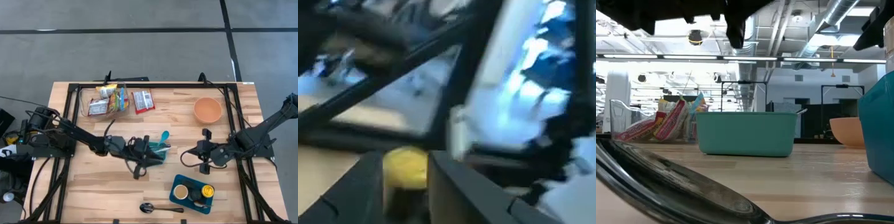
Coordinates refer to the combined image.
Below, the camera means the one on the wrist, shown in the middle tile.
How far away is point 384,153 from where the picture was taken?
55.4 centimetres

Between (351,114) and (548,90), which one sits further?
(548,90)

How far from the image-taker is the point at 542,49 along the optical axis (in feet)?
13.514

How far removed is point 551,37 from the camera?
4084 mm

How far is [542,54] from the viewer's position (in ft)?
13.550

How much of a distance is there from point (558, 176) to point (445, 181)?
663mm

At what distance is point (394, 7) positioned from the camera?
2.613 metres

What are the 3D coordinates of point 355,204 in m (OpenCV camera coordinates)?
(-0.018, 0.018, 0.070)

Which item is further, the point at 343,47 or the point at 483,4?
the point at 483,4

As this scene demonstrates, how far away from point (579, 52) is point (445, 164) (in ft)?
1.981

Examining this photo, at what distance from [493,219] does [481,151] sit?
0.606m

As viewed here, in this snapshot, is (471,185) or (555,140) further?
(555,140)

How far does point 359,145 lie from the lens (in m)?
0.541

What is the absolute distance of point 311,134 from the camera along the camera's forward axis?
51.0 centimetres

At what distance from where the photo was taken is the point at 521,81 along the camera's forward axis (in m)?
4.186

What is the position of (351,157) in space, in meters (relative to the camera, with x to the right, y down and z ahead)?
(-0.140, 0.067, 0.528)

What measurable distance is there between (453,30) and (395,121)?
0.242 m
